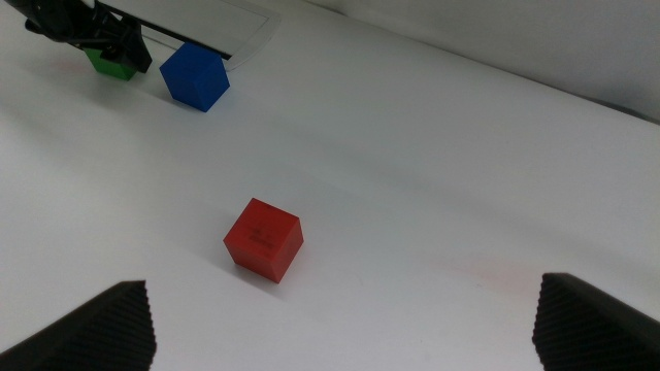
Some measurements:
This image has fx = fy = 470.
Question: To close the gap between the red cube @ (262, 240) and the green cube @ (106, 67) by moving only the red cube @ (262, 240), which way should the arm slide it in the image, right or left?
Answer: Left.

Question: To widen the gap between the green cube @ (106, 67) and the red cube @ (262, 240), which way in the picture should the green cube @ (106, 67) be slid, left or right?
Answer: Left.

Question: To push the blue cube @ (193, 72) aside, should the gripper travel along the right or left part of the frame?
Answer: Left.

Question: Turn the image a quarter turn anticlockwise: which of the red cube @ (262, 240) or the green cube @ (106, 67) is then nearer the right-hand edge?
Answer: The red cube.

